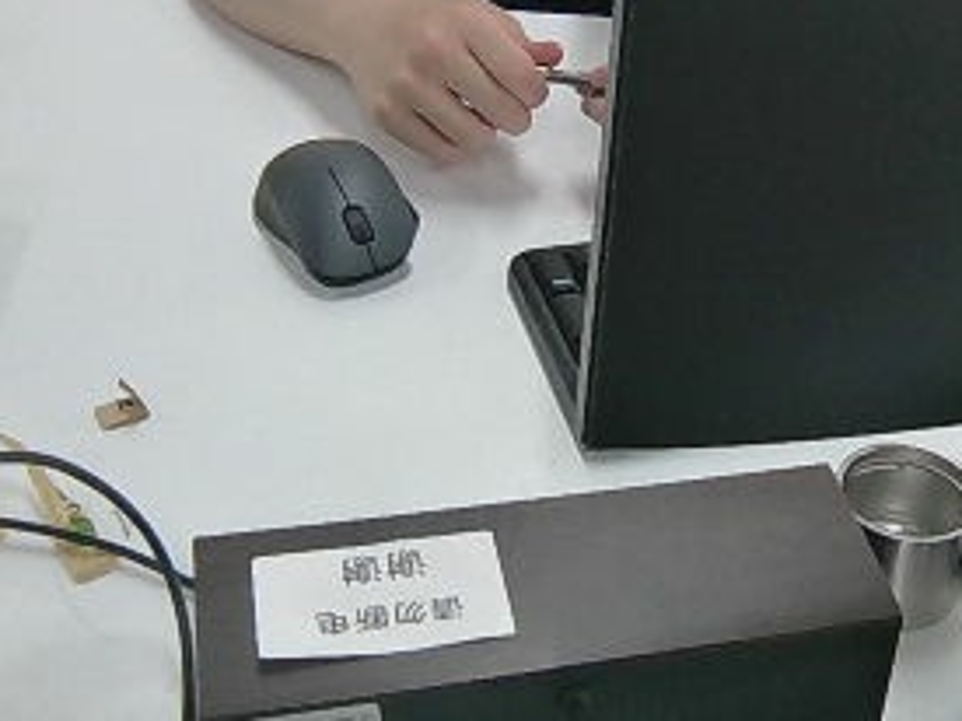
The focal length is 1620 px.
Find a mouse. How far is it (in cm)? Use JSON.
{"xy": [337, 208], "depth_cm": 78.3}
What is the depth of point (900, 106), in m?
0.43
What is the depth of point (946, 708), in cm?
59.9
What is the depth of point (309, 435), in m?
0.69
